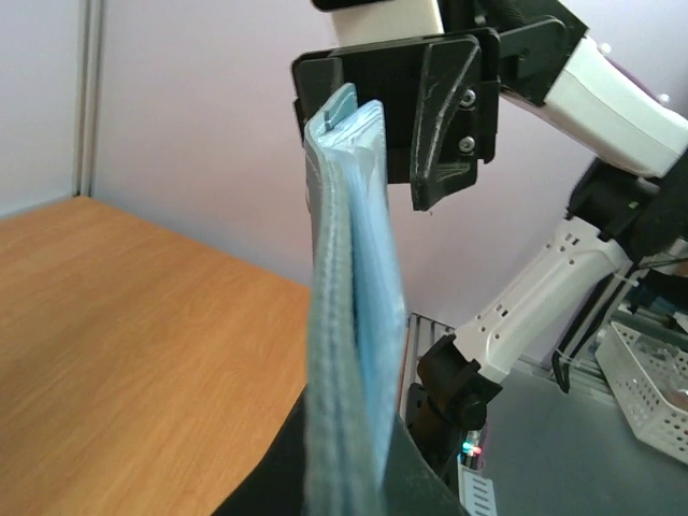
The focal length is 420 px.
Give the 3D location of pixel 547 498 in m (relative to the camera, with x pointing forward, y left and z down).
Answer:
(0.526, -0.262, 0.308)

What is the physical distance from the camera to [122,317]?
57.6 cm

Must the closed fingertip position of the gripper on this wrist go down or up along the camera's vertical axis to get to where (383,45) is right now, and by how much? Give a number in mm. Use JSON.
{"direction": "up", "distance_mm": 129}

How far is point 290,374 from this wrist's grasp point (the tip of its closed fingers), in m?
0.511

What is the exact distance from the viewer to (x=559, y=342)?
782 mm

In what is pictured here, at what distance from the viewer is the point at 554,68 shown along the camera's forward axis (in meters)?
0.277

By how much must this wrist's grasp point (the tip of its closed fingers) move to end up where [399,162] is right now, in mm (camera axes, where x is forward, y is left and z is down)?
(116, -29, -80)

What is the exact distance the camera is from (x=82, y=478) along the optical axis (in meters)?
0.383

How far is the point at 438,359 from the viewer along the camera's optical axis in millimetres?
493

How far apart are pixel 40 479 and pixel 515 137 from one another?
2.402 feet

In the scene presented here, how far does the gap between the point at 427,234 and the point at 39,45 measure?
2.326 ft

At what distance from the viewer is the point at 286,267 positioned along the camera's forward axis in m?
0.829

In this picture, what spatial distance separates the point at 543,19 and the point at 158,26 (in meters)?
0.683

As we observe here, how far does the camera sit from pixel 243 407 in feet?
1.670

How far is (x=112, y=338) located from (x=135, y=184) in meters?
0.403

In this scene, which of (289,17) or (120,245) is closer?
(289,17)

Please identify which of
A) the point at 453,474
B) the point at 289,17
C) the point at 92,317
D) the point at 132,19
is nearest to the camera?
the point at 453,474

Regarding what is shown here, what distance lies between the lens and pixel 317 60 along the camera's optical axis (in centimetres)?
19.0

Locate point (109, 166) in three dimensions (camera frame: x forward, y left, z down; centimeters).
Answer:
(83.5, 46.3, -17.8)

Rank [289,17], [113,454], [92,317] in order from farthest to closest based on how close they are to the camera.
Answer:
[289,17] → [92,317] → [113,454]

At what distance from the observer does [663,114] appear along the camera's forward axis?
1.113 feet

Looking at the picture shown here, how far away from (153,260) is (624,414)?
86.7 cm

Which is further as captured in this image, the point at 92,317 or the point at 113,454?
the point at 92,317

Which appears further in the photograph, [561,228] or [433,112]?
[561,228]

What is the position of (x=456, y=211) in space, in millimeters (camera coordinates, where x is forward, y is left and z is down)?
(733, -202, -76)

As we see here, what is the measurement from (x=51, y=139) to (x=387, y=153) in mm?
787

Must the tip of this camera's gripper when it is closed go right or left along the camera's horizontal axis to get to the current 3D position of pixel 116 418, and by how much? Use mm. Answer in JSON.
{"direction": "left", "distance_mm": 239}
